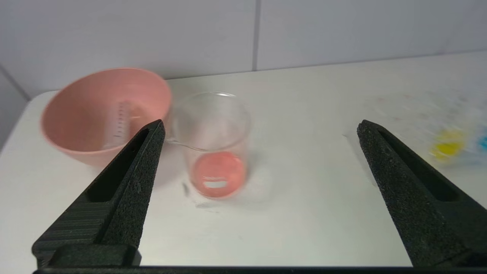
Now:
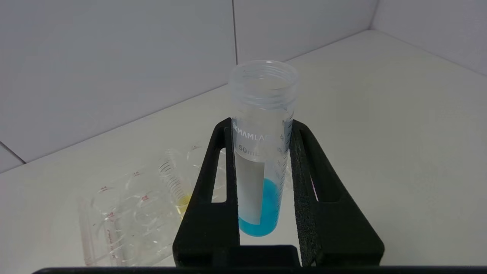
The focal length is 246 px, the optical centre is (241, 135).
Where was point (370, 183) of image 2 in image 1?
out of view
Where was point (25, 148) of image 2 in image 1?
[262, 59]
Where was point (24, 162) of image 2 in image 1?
[253, 70]
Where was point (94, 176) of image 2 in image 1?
[318, 97]
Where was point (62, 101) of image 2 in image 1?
[314, 25]
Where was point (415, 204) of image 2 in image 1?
out of view
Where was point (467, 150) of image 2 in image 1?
out of view
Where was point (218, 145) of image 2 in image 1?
on the gripper
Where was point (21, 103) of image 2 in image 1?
[290, 16]
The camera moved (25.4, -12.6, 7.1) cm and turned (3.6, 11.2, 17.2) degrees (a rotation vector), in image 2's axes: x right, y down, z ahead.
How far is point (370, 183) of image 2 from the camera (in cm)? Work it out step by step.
In image 1: out of view, so can't triangulate
Estimated depth ≈ 34.6 cm
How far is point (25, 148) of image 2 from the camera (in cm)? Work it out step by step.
In image 1: (262, 59)
Lens distortion: small
With the camera's turn undone = (262, 59) rotated by (-3.6, -11.2, -17.2) degrees = (193, 79)
Shift in x = 193 − 25 = 168 px
Pixels from centre = 193 − 241 = -48 px
Depth = (focal length × move right − pixels from centre × move ahead) / shift = (246 × 25.4 − (-48) × 7.1) / 168 = (6248.4 − (-340.8)) / 168 = 6589.2 / 168 = 39.2 cm
